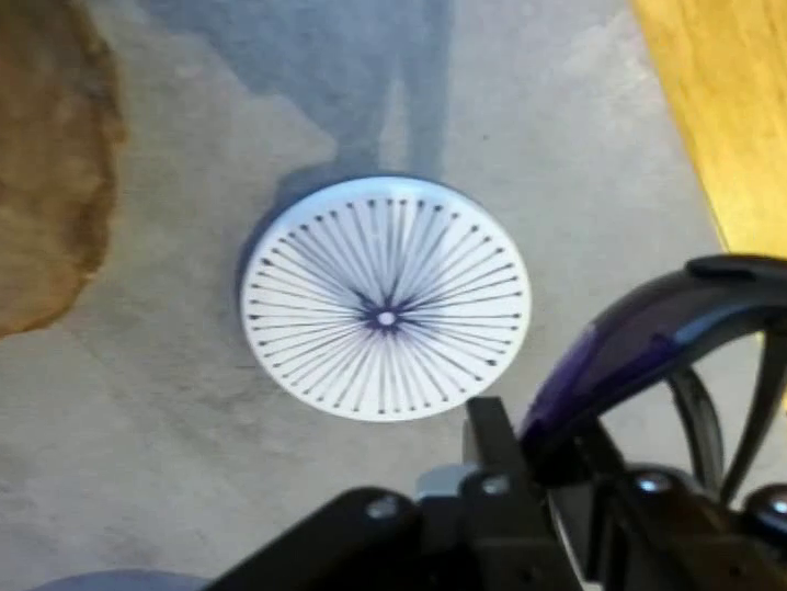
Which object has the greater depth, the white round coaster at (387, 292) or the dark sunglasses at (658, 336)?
The white round coaster
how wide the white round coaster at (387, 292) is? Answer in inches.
4.0in
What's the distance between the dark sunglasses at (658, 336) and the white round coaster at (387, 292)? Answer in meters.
0.158m
